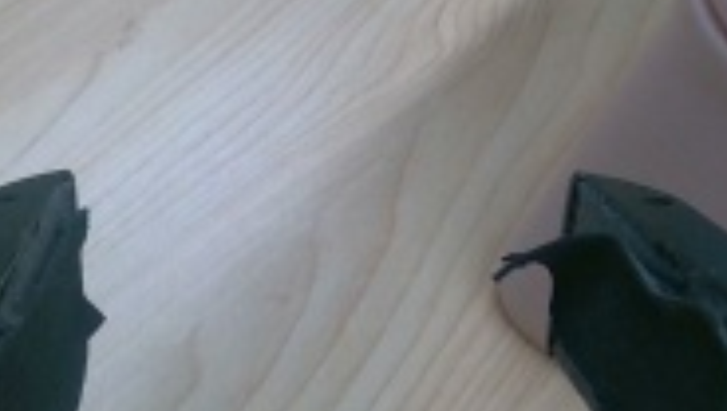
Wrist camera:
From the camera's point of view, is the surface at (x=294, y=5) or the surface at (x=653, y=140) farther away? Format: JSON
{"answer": "surface at (x=294, y=5)"}

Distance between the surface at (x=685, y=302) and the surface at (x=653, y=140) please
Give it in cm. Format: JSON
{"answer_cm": 11.0}

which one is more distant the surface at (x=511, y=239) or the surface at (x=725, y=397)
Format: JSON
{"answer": "surface at (x=511, y=239)"}

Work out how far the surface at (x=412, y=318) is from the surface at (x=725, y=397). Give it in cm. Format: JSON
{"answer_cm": 18.7}

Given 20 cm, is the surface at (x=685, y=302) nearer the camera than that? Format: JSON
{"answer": true}

